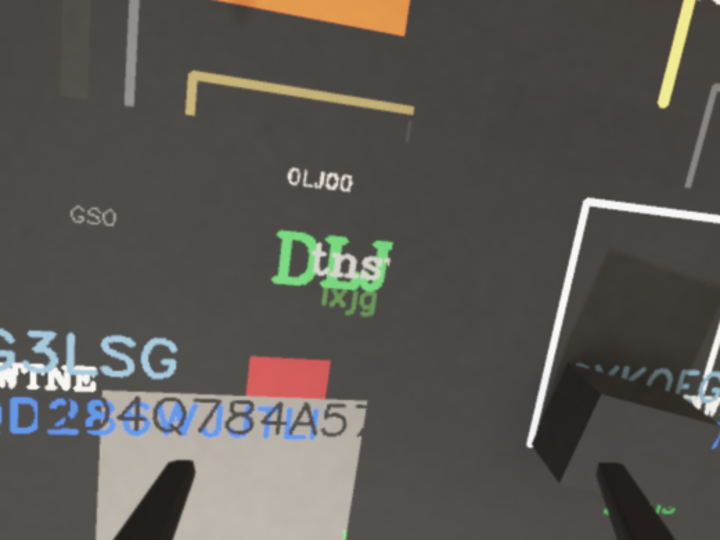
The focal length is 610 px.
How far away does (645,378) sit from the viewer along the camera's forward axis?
0.214m

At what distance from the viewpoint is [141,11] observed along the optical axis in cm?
15.8

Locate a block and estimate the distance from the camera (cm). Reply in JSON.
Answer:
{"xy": [623, 434], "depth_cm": 19.2}

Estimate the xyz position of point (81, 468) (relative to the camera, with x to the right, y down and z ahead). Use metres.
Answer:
(-0.084, 0.060, 0.193)

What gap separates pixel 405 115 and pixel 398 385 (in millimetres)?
86

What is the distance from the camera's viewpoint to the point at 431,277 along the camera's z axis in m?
0.191

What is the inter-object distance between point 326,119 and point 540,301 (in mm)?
91

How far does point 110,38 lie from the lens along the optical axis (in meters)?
0.159

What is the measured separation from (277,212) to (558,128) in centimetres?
8.9

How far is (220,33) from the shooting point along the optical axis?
6.37 inches

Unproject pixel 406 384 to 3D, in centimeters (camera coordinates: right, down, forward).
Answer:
(1.6, 3.7, 20.1)

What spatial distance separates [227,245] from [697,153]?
0.498 ft

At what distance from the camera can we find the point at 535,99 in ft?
0.586

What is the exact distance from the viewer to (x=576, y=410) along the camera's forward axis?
0.195 metres

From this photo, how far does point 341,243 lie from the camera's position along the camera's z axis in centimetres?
18.3
